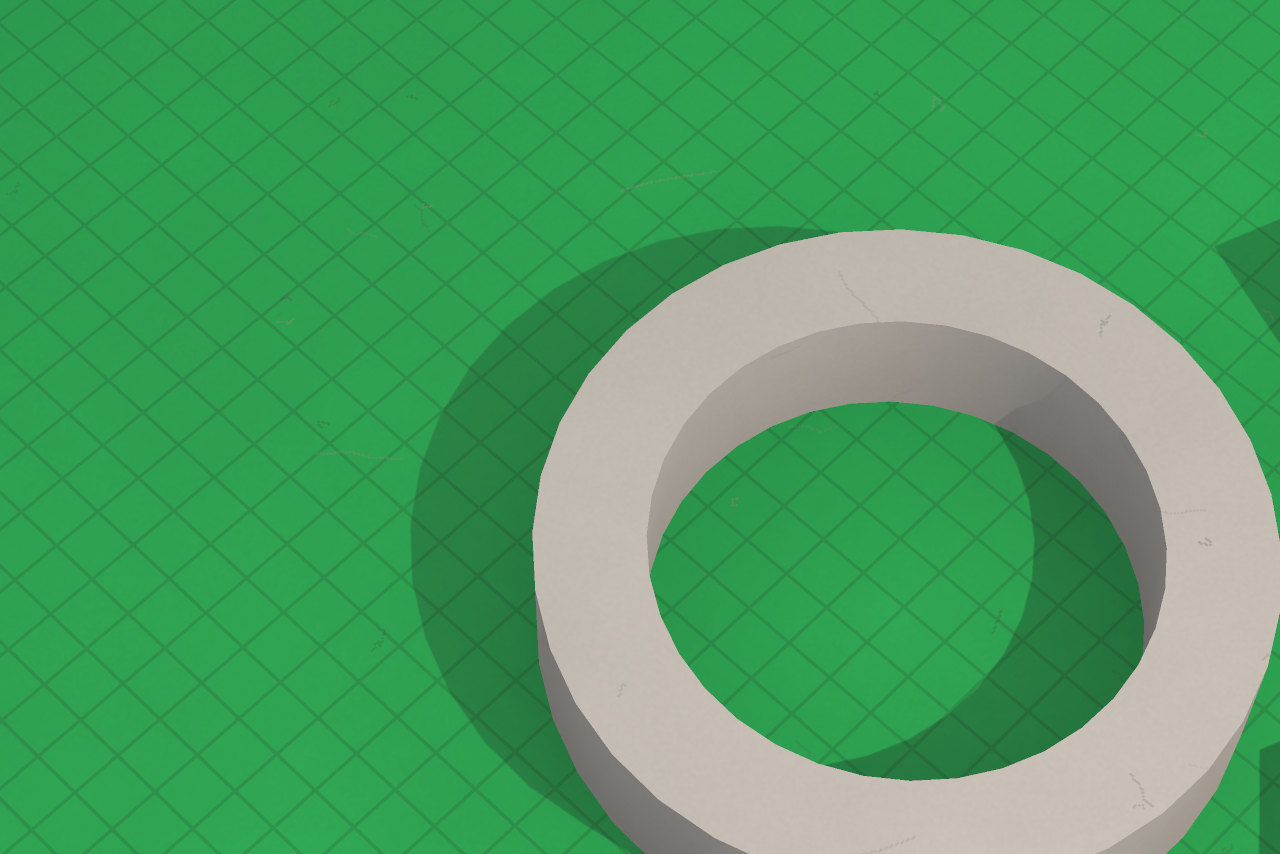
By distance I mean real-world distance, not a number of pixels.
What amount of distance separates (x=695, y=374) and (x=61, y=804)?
0.114 meters

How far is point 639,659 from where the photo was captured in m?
0.470

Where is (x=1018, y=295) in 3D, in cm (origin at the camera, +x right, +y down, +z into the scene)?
(5.8, -2.0, 50.1)

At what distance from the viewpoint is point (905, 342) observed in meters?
0.504

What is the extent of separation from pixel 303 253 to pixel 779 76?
86mm

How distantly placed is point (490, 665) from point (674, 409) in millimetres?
48

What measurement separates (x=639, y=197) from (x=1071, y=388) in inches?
3.33

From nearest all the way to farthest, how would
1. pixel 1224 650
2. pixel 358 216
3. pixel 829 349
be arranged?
1. pixel 1224 650
2. pixel 829 349
3. pixel 358 216

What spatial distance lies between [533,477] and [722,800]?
2.95 inches

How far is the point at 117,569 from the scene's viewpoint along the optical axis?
0.504 m

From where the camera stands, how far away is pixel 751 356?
1.626 ft

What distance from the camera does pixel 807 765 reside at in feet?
1.515

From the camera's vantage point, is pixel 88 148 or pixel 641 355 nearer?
pixel 641 355

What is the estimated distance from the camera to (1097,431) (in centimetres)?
49.7

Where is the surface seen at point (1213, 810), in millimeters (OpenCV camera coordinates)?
(85, 57, 485)

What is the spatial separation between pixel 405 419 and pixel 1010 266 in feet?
0.321

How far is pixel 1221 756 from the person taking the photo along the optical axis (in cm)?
46.7

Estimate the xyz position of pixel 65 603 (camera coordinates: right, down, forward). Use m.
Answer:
(-0.088, 0.027, 0.501)

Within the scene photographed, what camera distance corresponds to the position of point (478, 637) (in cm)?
49.8

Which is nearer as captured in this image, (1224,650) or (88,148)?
(1224,650)

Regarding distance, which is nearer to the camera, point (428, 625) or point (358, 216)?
point (428, 625)

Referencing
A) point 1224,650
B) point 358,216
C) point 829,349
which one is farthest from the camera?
point 358,216

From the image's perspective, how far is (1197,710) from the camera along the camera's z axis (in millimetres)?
466
